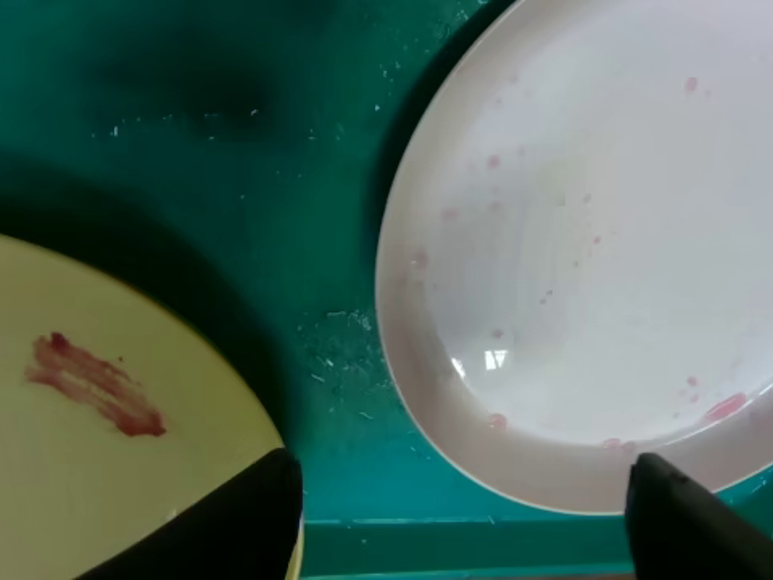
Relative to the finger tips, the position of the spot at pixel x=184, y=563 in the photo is lower.
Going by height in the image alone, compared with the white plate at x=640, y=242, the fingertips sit lower.
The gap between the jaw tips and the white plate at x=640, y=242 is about 0.10m.
